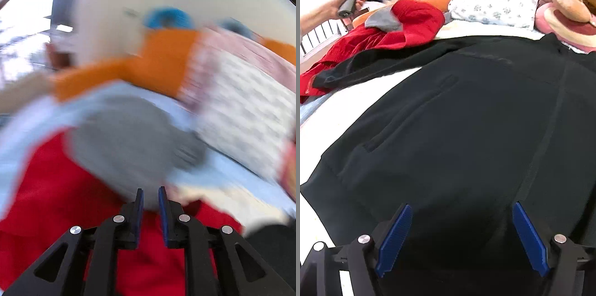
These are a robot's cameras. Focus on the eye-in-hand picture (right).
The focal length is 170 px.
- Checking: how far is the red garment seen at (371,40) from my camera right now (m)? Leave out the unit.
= 0.466
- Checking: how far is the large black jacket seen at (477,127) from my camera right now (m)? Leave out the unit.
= 0.188
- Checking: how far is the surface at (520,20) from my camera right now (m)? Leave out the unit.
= 0.496
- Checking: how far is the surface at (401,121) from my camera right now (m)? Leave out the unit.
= 0.210
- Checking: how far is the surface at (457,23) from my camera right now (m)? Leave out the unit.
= 0.528
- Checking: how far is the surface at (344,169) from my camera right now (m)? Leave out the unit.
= 0.179
